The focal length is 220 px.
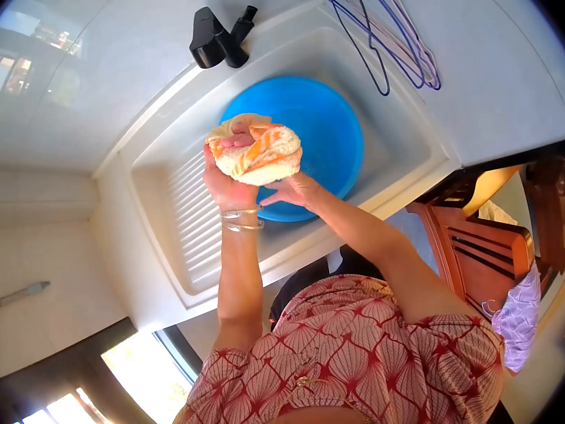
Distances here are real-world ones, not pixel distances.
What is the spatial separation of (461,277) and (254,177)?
1.02 metres

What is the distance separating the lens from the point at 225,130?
29.0 centimetres

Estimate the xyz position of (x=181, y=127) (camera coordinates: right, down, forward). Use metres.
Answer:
(-0.271, -0.229, 0.510)

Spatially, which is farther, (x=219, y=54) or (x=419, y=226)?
(x=419, y=226)

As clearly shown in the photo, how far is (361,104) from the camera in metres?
0.54

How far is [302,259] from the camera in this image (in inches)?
16.26

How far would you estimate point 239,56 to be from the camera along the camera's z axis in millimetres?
406

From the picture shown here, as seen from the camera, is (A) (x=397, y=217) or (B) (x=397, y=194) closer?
(B) (x=397, y=194)

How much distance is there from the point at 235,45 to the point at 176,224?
48.8 cm

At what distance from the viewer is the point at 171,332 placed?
0.66 metres

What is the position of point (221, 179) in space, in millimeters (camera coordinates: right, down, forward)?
(-84, -45, 291)

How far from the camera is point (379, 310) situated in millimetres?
209

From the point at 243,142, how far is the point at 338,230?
0.23 m

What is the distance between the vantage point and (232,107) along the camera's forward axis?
553 millimetres

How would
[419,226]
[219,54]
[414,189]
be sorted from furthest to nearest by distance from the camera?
1. [419,226]
2. [414,189]
3. [219,54]

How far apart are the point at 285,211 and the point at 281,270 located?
0.14m

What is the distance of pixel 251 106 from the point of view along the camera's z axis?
555 millimetres

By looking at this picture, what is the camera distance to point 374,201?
0.41 metres

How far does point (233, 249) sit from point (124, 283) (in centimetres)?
48.0

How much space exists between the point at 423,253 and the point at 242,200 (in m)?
1.23

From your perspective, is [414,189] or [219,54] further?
[414,189]

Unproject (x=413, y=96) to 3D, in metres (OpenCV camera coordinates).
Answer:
(0.301, -0.259, 0.376)

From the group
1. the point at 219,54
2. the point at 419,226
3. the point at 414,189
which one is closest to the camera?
the point at 219,54
